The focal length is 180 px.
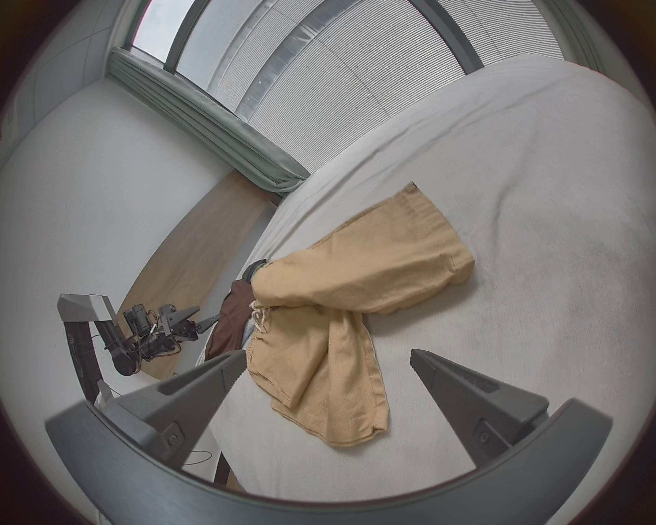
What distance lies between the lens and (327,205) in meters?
0.558

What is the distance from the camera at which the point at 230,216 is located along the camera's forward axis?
3.578ft

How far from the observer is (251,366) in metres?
0.320

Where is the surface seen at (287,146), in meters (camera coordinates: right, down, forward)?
(-0.300, -0.857, 1.143)

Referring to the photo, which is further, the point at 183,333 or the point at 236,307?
the point at 236,307

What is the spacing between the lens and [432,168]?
284mm

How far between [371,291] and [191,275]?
102.9cm

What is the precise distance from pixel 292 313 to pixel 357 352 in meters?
0.179

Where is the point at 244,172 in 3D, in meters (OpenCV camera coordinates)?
(-0.633, -0.682, 1.174)

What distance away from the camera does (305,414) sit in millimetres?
189

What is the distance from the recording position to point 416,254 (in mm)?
185

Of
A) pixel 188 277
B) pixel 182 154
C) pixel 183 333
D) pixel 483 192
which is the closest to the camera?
pixel 483 192

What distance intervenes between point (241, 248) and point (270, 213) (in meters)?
0.390

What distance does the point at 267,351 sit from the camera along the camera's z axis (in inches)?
12.80

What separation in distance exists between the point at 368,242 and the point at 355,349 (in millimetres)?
179

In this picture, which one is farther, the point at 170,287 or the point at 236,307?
the point at 170,287

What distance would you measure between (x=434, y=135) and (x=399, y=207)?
0.276 metres

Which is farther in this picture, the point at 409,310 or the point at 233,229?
the point at 233,229

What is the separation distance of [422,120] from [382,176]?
1.078 ft

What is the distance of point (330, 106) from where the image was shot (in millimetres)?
888

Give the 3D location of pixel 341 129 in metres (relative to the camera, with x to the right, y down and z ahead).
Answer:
(0.085, -0.875, 0.997)

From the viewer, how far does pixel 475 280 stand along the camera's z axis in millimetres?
144

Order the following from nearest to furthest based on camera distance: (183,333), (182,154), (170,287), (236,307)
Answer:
(183,333), (236,307), (170,287), (182,154)
